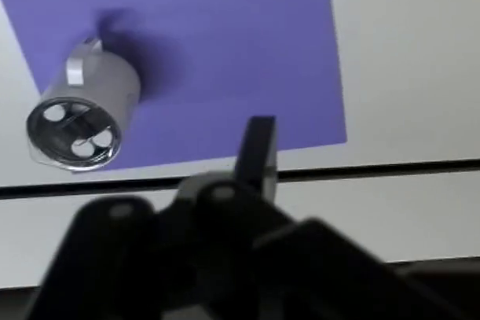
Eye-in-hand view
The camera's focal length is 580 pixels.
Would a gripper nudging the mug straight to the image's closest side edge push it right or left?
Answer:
Left
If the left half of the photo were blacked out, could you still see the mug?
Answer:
No
